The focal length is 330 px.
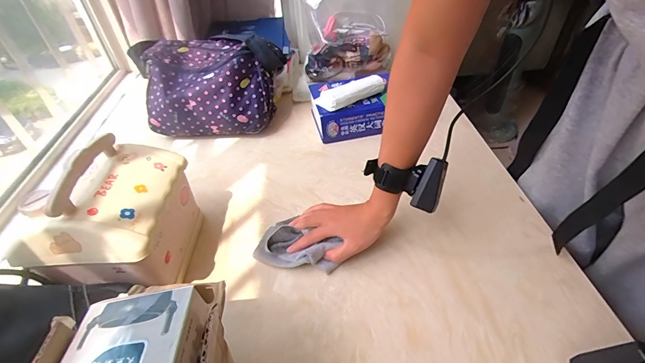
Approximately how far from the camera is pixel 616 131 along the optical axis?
0.374 metres

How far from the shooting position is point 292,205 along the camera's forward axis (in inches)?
23.03

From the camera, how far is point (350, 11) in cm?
88.0

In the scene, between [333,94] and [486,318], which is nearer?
[486,318]

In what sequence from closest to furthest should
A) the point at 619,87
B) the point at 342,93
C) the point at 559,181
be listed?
the point at 619,87 → the point at 559,181 → the point at 342,93

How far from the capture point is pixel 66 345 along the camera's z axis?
0.239m

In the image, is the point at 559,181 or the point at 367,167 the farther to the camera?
the point at 559,181

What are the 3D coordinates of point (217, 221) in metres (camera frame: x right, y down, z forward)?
(-0.180, 0.069, 0.572)

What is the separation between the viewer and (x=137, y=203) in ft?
1.349

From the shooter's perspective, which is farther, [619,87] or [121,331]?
[619,87]

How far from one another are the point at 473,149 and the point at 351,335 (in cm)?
41.5

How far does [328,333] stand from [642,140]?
41.9cm

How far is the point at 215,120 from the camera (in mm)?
705

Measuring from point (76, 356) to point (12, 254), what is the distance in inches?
9.20

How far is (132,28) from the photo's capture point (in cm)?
92.6

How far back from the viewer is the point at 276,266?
0.488m

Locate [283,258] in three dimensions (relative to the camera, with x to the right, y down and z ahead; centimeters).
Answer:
(-5.7, 11.3, 48.7)

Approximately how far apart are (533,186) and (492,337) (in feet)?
0.906

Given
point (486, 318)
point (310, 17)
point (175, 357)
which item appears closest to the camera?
point (175, 357)

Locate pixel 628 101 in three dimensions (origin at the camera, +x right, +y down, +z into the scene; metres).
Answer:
(0.324, -0.085, 0.353)

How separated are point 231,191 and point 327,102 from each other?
0.853 feet

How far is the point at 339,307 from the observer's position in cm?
43.9

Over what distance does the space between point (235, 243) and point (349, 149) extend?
1.003 ft
